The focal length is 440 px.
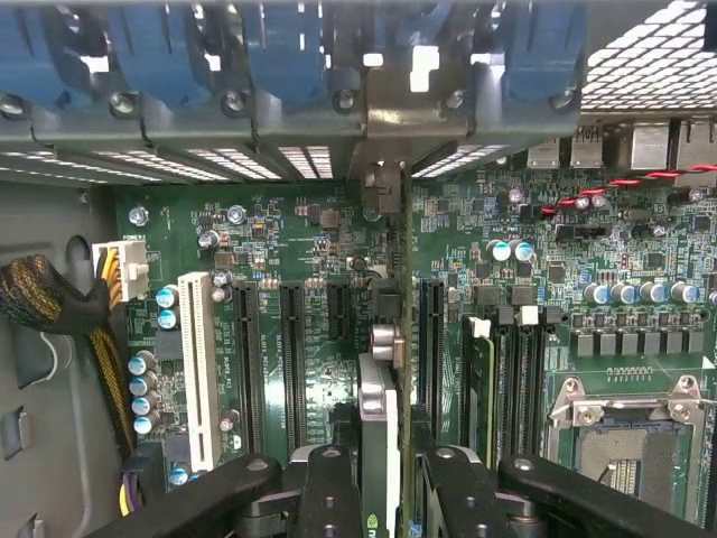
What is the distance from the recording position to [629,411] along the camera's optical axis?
0.207 meters

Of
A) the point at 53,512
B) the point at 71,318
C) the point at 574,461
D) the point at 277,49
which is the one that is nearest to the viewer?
the point at 277,49

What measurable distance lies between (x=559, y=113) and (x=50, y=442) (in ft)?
0.617

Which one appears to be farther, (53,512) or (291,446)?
(291,446)

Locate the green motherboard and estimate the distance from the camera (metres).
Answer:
(301,241), 0.193 metres

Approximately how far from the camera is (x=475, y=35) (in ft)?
0.261

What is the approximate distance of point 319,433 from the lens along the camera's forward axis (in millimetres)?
203

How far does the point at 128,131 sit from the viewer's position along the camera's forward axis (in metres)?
0.082

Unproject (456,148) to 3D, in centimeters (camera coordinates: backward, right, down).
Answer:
(-9.9, 2.2, -2.8)

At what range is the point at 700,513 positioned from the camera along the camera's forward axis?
217 mm

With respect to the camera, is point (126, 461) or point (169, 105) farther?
point (126, 461)

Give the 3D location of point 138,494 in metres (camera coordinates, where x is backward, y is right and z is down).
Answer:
(-0.179, -0.090, 0.090)

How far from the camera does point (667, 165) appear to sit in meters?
0.170

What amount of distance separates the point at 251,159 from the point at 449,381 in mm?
138

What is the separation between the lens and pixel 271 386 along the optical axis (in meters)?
0.200

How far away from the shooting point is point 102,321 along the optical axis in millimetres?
145

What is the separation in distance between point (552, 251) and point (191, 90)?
172 millimetres
